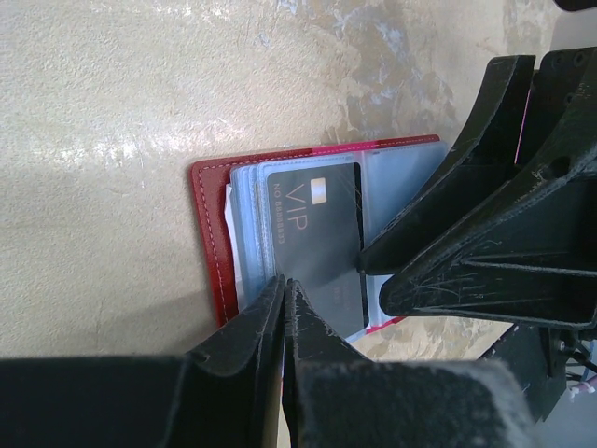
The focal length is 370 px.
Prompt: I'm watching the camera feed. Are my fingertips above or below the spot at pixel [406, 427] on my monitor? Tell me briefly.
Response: The fingertips appear above the spot at pixel [406, 427] in the frame.

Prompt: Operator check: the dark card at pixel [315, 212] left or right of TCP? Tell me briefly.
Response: It's right for the dark card.

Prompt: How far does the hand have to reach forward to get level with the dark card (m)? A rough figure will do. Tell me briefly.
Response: 0.03 m from the fingertips.

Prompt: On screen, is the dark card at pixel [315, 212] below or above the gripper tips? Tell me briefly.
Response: In the shot, the dark card at pixel [315, 212] is above the gripper tips.

